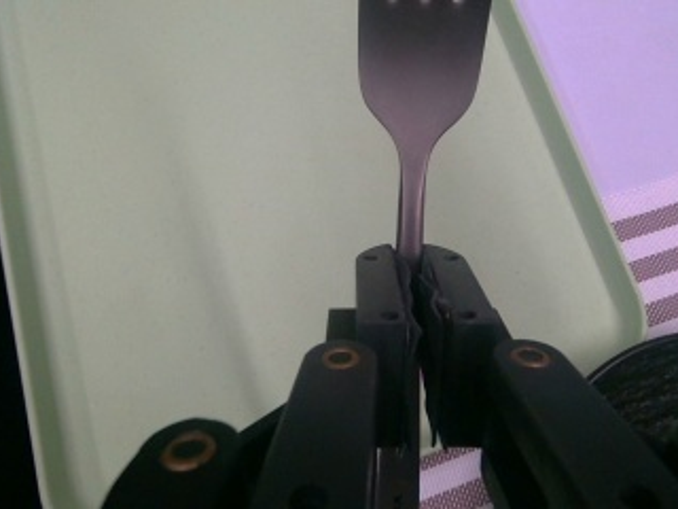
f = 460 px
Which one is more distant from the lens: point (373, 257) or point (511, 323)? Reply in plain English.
Between point (511, 323) and point (373, 257), the one that lies farther from the camera is point (511, 323).
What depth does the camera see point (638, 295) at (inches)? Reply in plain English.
The distance from the camera to point (638, 295) is 8.4 inches.
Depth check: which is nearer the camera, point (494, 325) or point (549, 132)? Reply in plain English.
Looking at point (494, 325) and point (549, 132), what sits nearer the lens is point (494, 325).
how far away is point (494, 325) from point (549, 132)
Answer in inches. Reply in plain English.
A straight line from point (549, 132) to point (494, 325) would be 7.9 inches long.
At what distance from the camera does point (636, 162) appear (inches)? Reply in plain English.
From the lens, point (636, 162) is about 9.7 inches away.
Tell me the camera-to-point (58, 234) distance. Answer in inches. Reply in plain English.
Looking through the camera, point (58, 234) is about 8.3 inches away.
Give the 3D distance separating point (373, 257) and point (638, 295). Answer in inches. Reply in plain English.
From point (373, 257) to point (638, 295) it is 7.0 inches.
